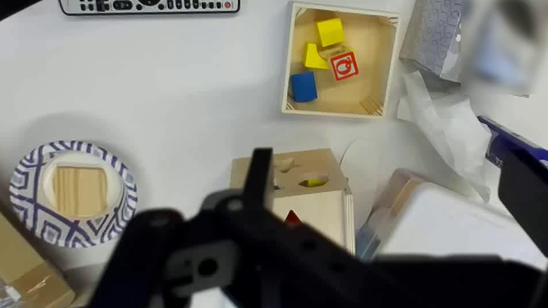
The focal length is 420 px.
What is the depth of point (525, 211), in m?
0.14
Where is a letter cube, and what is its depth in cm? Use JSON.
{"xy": [344, 66], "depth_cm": 50.0}
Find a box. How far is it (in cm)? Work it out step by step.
Pixel: (372, 57)
Endpoints: (333, 115), (346, 8)
Size in the image = sqrt((346 - 333)**2 + (115 - 8)**2) = 108 px
Actual size ~ 14.1 cm
Depth = focal length * actual size / size in the image = 420 * 14.1 / 108 = 54.8 cm
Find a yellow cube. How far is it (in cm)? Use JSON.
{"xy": [329, 32], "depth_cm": 50.4}
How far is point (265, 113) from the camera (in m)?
0.57
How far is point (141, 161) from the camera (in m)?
0.57
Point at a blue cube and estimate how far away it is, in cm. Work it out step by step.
Pixel: (303, 86)
Endpoints: (300, 73), (305, 102)
Size in the image = sqrt((305 - 300)**2 + (102 - 73)**2) = 29 px
Actual size ~ 3.8 cm
Depth = focal length * actual size / size in the image = 420 * 3.8 / 29 = 55.0 cm
